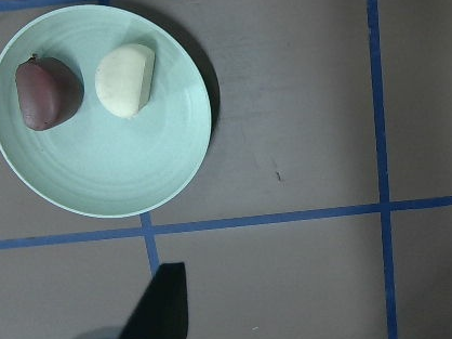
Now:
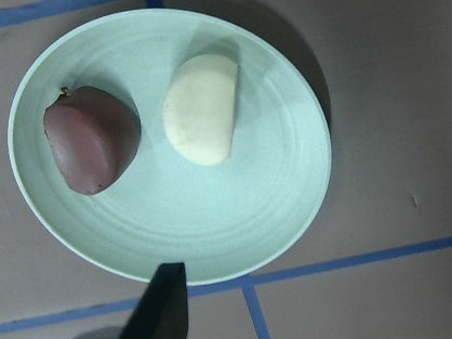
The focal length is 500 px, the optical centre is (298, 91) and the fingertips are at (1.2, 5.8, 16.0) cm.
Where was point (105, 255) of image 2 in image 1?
[43, 186]
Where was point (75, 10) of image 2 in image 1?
[52, 5]
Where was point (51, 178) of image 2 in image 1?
[14, 120]
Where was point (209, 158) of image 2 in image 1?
[123, 111]
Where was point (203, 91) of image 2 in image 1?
[124, 61]
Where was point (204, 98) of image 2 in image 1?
[124, 66]
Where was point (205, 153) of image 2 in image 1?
[121, 106]
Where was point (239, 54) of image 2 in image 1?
[157, 47]
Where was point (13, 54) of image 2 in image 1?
[5, 32]
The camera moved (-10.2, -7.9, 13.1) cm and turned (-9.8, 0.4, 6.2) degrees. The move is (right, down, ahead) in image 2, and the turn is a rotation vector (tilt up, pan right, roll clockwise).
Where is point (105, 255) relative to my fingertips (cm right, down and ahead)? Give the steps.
Same point in image 1: (43, 186)
Lens distortion: small
Without the rotation = (43, 186) rotated by (9.8, -0.4, -6.2) degrees = (51, 126)
Shift in y = 126 - 255 = -129 px
Pixels from centre = 126 - 91 = 35 px
Depth = (focal length * move down - pixels from centre * move ahead) / shift = (500 * (-7.9) - 35 * 13.1) / (-129) = (-3950 - 458.5) / (-129) = -4408.5 / (-129) = 34.2 cm
Right of the camera = (x - centre x) * depth / focal length = (105 - 298) * 34.2 / 500 = -13.2 cm
Down from the camera = (y - centre y) * depth / focal length = (255 - 91) * 34.2 / 500 = 11.2 cm
Offset = (right, down, depth) - fingertips = (-13.2, 11.2, 34.2) - (1.2, 5.8, 16.0) = (-14.4, 5.4, 18.2) cm
Would the fingertips close on that exact spot? no
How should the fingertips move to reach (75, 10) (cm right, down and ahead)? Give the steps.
Same point in image 1: (52, 5)
Lens distortion: small
Without the rotation = (52, 5) rotated by (9.8, -0.4, -6.2) degrees = (24, -58)
Shift in y = -58 - 10 = -68 px
Pixels from centre = -58 - 91 = -149 px
Depth = (focal length * move down - pixels from centre * move ahead) / shift = (500 * (-7.9) - (-149) * 13.1) / (-68) = (-3950 - (-1951.9)) / (-68) = -1998.1 / (-68) = 29.4 cm
Right of the camera = (x - centre x) * depth / focal length = (75 - 298) * 29.4 / 500 = -13.1 cm
Down from the camera = (y - centre y) * depth / focal length = (10 - 91) * 29.4 / 500 = -4.8 cm
Offset = (right, down, depth) - fingertips = (-13.1, -4.8, 29.4) - (1.2, 5.8, 16.0) = (-14.3, -10.6, 13.4) cm
Would the fingertips close on that exact spot? no
